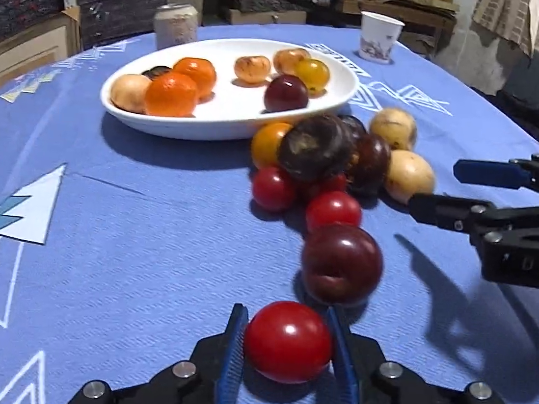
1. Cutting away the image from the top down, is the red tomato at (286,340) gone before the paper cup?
no
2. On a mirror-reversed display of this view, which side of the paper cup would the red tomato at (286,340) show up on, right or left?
right
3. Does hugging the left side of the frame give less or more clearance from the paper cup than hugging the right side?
more
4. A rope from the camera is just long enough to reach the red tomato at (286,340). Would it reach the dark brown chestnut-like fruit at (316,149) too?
no
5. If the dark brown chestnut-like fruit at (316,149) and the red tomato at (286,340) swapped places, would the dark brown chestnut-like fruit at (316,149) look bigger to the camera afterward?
yes
